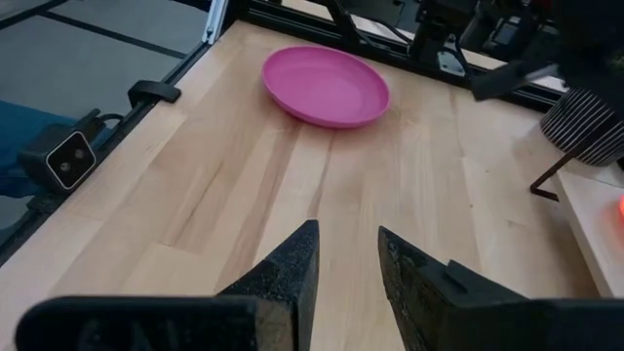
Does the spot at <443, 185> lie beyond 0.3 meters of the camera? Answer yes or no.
yes
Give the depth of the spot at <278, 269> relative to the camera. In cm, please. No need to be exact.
7 centimeters
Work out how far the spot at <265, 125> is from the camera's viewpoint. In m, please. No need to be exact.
0.41 meters
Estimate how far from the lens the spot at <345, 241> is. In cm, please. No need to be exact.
32 centimeters
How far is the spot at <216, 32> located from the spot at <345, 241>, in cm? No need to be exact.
41 centimeters
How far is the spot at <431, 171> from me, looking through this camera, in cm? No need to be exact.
42 centimeters
